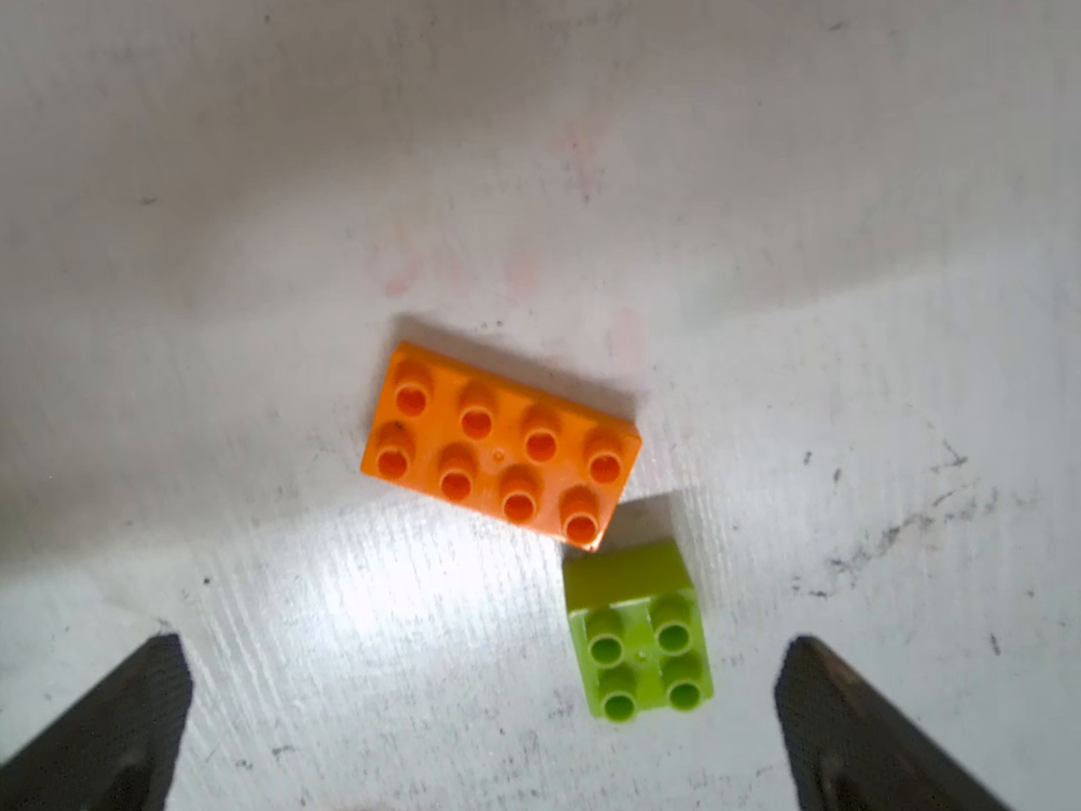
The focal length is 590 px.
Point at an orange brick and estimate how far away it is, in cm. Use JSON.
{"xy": [489, 445], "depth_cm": 14.8}
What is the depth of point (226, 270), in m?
0.151
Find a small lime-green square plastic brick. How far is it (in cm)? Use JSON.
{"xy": [634, 614], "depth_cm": 14.8}
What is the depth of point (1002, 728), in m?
0.177
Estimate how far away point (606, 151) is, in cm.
14.2
